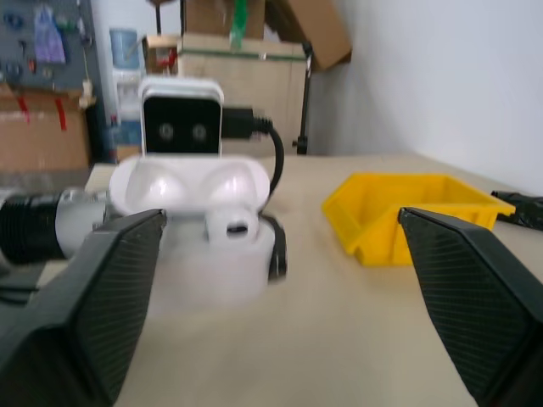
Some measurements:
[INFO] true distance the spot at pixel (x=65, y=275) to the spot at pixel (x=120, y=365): 2 cm.
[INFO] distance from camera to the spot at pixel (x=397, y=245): 38 cm.
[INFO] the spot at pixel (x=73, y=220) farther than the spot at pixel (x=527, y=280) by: 19 cm.
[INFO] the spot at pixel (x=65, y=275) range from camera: 6 cm.
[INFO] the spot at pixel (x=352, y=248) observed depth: 36 cm.
